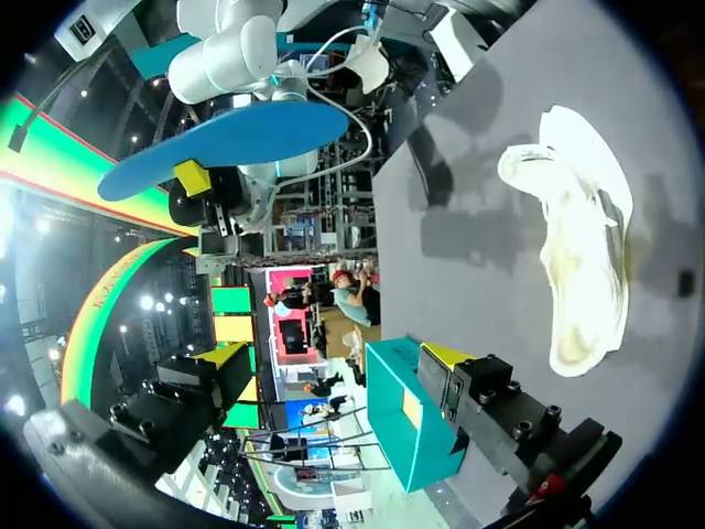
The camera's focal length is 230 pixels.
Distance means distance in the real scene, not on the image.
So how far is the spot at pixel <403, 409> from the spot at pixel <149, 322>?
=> Approx. 569.0 cm
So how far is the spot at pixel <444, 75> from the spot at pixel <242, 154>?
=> Approx. 163.3 cm
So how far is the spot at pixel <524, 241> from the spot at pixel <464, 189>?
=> Approx. 18.2 cm
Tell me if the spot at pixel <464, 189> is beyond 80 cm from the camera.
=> No
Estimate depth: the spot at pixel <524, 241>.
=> Approx. 27.4 cm
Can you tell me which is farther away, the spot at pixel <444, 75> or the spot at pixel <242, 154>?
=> The spot at pixel <444, 75>
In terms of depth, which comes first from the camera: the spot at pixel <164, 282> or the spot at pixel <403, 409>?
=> The spot at pixel <403, 409>
